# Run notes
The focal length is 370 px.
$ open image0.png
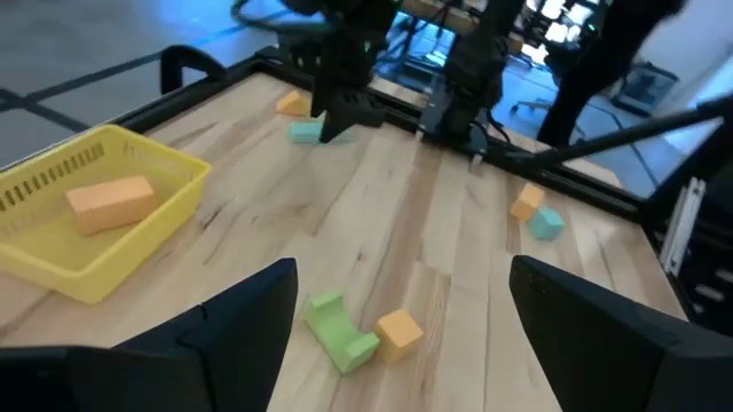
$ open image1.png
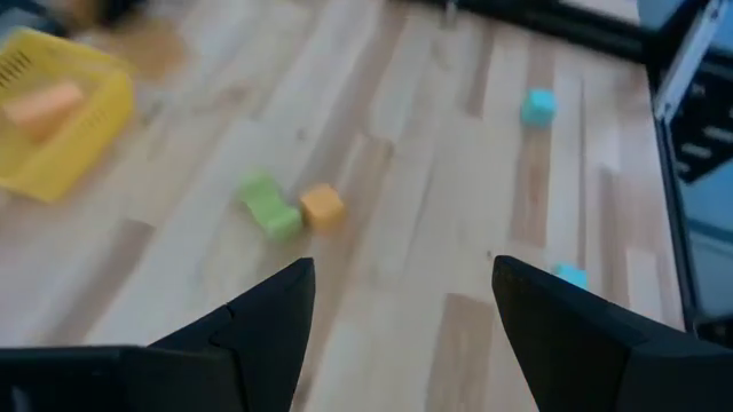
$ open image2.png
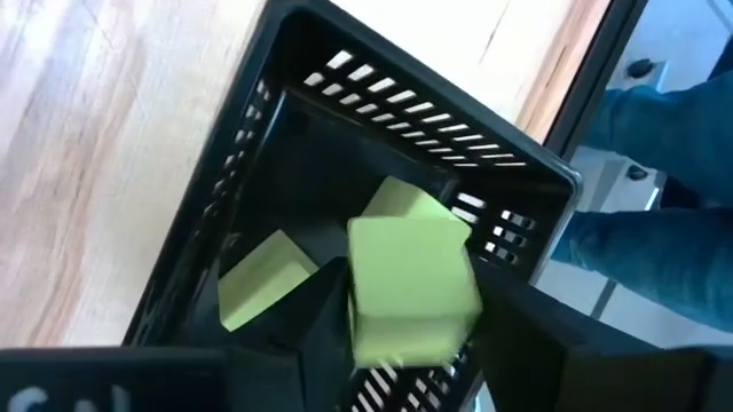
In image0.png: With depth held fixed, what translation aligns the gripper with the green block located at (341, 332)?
left 1.3 in and down 5.7 in

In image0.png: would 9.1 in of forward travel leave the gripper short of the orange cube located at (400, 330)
nope

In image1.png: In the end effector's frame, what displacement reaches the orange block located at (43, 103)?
left 12.4 in, up 1.3 in and forward 10.1 in

